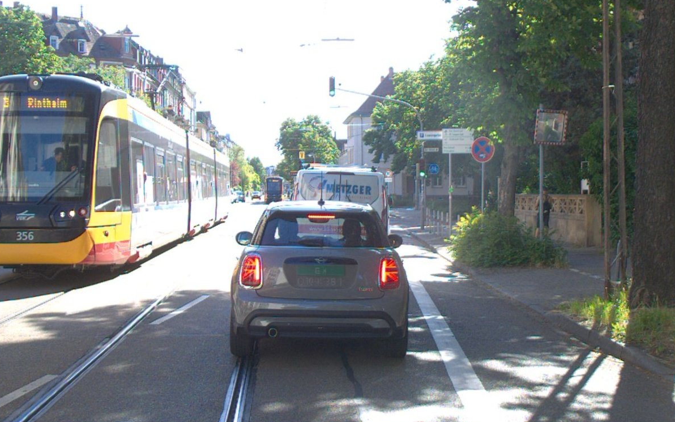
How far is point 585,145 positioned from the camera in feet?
75.1

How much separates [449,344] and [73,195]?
27.2 ft

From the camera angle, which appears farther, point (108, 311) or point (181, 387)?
point (108, 311)

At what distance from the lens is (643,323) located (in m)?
10.0

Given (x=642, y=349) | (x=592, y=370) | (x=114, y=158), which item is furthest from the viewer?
(x=114, y=158)

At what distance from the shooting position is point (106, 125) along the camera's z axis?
622 inches

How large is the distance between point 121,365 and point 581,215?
2026cm

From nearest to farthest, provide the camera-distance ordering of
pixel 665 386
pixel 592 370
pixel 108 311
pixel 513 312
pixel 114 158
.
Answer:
pixel 665 386 → pixel 592 370 → pixel 108 311 → pixel 513 312 → pixel 114 158

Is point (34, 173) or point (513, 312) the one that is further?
point (34, 173)

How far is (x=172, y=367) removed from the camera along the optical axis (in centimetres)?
808

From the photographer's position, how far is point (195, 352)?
29.3 ft

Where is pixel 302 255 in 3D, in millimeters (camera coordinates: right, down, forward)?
(-324, 383, 8309)

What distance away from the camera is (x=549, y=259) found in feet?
64.4

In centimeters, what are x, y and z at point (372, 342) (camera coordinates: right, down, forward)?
(36, 127, 925)

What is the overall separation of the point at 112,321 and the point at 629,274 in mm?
6698

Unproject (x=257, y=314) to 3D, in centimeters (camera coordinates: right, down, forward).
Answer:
(-72, 89, 827)

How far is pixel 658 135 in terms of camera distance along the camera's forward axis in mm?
11102

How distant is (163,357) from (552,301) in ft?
23.4

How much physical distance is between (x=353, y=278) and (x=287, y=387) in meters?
1.08

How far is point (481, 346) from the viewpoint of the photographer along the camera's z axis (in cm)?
958

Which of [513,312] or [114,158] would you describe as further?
[114,158]

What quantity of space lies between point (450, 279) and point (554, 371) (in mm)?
9348

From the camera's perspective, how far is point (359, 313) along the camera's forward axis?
8.20 metres
